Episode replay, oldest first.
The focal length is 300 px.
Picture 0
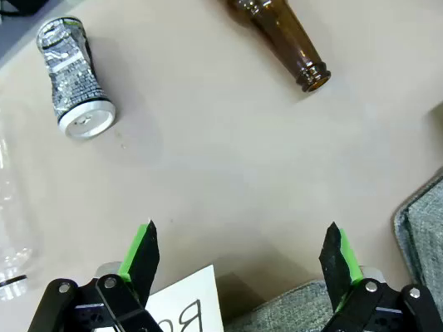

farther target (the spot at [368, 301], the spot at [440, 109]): the spot at [440, 109]
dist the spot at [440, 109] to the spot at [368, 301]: 19.6 cm
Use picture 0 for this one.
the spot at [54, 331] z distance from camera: 7.0 cm
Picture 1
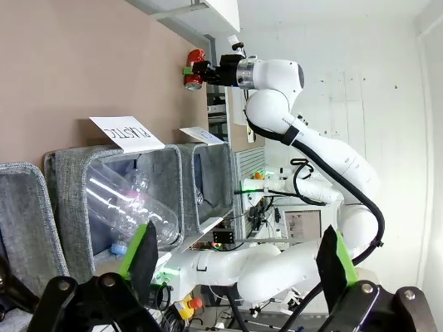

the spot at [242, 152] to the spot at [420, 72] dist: 194.2 cm
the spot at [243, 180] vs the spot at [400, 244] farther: the spot at [400, 244]
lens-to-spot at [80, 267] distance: 35.0 cm
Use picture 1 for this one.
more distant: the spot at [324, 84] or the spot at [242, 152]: the spot at [324, 84]
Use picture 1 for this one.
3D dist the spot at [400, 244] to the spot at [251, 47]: 222.9 cm
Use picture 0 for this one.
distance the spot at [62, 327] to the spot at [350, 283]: 9.8 cm
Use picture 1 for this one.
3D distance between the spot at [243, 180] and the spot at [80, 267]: 100.7 cm
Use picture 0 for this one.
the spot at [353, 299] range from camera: 8.3 cm
